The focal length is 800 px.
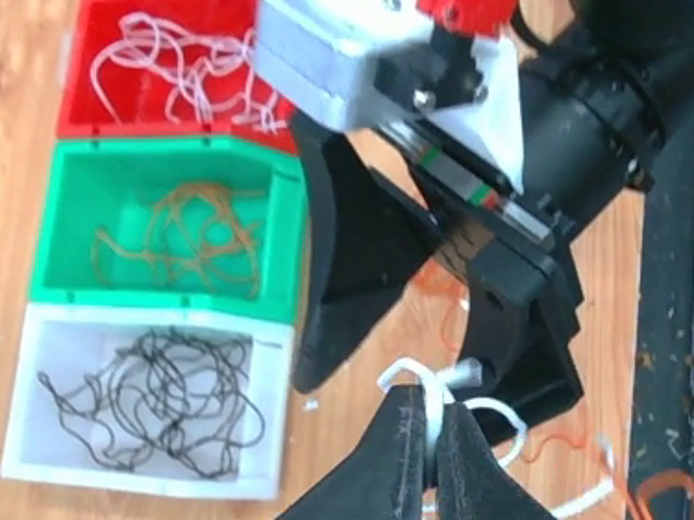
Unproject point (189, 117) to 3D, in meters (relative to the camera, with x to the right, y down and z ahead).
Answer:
(-0.122, -0.112, 0.660)

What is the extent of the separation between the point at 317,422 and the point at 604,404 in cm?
20.3

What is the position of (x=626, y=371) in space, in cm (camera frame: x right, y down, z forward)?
(18.7, 7.4, 51.5)

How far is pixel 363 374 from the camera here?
1.882 ft

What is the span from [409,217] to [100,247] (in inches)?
15.59

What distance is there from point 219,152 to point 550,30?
0.258 m

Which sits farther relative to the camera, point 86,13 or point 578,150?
point 86,13

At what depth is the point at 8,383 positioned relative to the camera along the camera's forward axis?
2.191ft

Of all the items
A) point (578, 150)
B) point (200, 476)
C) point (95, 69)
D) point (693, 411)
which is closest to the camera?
point (578, 150)

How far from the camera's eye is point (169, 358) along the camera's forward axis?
0.614 meters

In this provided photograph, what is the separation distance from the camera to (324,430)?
1.885ft

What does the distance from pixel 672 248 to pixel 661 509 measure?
175mm

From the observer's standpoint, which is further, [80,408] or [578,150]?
[80,408]

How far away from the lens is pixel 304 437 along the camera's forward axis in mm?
577

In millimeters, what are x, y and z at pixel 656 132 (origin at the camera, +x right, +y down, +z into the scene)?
(106, -44, 268)

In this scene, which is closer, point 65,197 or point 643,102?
point 643,102

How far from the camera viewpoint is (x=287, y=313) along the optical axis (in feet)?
1.860

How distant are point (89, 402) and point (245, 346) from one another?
0.125 meters

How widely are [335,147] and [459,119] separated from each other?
0.200 ft

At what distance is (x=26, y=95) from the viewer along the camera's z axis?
28.93 inches

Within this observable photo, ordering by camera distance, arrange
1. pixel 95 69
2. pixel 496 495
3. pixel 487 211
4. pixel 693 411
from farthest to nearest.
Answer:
pixel 95 69 → pixel 693 411 → pixel 487 211 → pixel 496 495

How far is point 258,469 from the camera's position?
539 mm

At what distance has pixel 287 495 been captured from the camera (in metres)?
0.570
